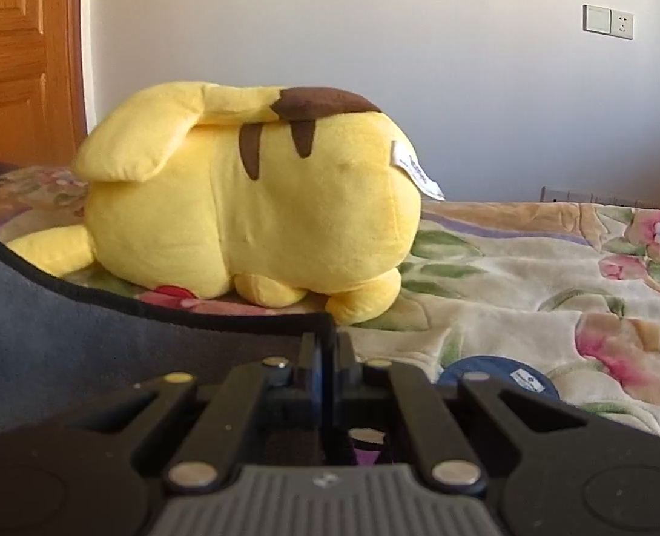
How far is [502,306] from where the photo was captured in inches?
17.45

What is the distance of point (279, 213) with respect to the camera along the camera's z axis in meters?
0.411

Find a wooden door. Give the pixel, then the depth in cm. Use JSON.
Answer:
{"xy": [17, 11], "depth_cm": 108.5}

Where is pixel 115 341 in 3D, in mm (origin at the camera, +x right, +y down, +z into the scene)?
(-90, 32, 174)

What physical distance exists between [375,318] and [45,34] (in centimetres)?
164.2

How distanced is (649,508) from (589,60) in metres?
1.413

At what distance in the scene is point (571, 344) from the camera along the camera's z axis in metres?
0.380

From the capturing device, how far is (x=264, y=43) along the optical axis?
1.317 meters

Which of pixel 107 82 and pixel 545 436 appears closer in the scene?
pixel 545 436

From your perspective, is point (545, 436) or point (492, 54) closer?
point (545, 436)

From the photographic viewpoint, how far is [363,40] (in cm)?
123.8

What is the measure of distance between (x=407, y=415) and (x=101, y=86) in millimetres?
1897

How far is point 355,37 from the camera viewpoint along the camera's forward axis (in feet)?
4.063

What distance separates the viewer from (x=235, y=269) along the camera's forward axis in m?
0.440

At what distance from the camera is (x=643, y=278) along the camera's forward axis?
475 millimetres

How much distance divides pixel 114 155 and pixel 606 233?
63.9 centimetres

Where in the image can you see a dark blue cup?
(498, 373)

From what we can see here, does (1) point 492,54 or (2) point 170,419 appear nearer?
(2) point 170,419

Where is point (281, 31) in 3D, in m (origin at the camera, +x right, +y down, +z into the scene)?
(-0.156, -0.752, 1.285)
